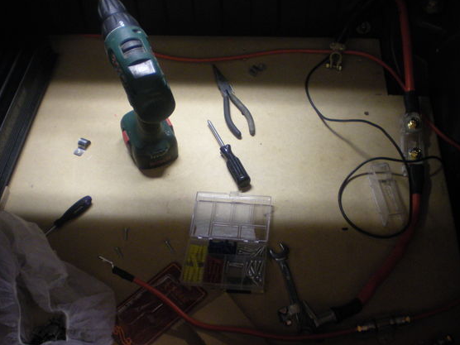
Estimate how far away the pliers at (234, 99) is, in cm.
105.3
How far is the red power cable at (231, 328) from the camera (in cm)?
78.1
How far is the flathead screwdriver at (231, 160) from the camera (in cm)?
96.9
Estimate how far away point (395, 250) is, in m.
0.829
